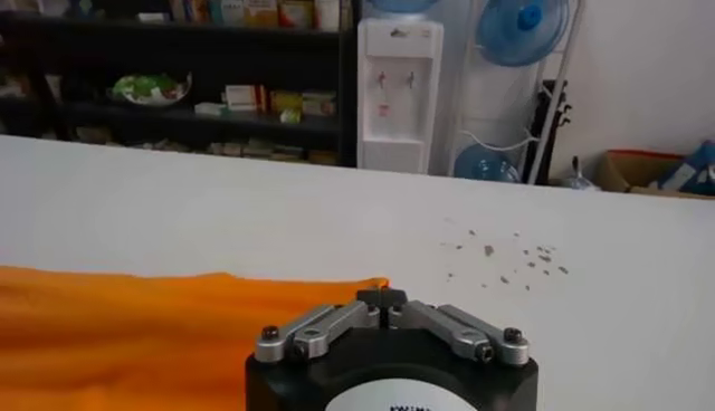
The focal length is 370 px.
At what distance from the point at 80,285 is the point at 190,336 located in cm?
12.0

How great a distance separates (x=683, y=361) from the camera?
27.0 centimetres

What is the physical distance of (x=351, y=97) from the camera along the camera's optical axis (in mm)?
1618

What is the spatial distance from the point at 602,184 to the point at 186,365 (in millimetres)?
1899

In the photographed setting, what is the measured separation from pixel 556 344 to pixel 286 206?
30.7 cm

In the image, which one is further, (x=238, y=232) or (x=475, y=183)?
(x=475, y=183)

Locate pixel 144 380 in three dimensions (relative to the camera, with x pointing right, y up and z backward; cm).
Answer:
(-14.8, -11.8, -24.7)

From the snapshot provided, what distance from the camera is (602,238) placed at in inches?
15.46

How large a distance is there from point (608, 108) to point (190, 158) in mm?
1794

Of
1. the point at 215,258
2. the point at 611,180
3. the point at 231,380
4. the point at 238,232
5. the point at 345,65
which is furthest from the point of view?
the point at 611,180

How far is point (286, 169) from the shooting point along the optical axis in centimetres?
52.1

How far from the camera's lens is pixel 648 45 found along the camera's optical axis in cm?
148.8

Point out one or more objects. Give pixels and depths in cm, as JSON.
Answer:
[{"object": "shirt", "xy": [169, 325], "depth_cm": 27.6}]

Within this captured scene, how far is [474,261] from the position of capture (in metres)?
0.359

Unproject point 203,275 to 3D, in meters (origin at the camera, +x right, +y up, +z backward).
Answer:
(-0.143, -0.061, -0.329)

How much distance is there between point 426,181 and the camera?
49.4cm

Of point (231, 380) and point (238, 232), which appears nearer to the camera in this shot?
point (231, 380)

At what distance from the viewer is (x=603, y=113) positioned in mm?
1656
